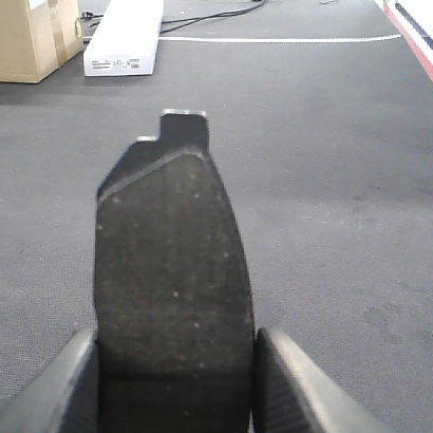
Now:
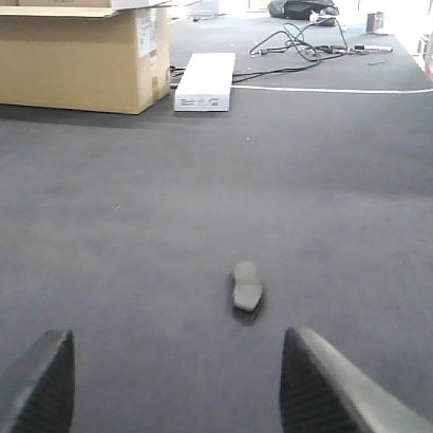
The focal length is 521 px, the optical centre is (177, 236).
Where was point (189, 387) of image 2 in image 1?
out of view
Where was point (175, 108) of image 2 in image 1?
[86, 72]
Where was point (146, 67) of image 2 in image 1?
[43, 21]
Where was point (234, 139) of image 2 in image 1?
[157, 119]
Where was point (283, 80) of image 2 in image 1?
[221, 28]
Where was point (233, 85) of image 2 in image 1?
[162, 36]
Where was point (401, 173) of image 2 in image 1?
[368, 165]
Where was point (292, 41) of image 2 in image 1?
out of view
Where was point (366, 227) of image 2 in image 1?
[327, 264]
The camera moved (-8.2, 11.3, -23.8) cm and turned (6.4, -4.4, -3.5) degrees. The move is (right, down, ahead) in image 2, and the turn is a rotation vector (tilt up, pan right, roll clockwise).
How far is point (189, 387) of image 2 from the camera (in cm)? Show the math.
In image 1: out of view, so can't triangulate
Estimated depth ≈ 49.4 cm
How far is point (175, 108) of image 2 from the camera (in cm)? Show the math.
In image 1: (86, 72)
Lens distortion: small
Corrected for the turn = (86, 72) rotated by (-6.4, 4.4, 3.5) degrees = (137, 131)
Disparity in x = 137 − 175 = -38 px
Pixels from centre = 137 − 177 = -40 px
Depth = (focal length × move right − pixels from centre × move ahead) ÷ disparity = (521 × (-8.2) − (-40) × (-23.8)) ÷ (-38) = (-4272.2 − 952) ÷ (-38) = -5224.2 ÷ (-38) = 137.5 cm
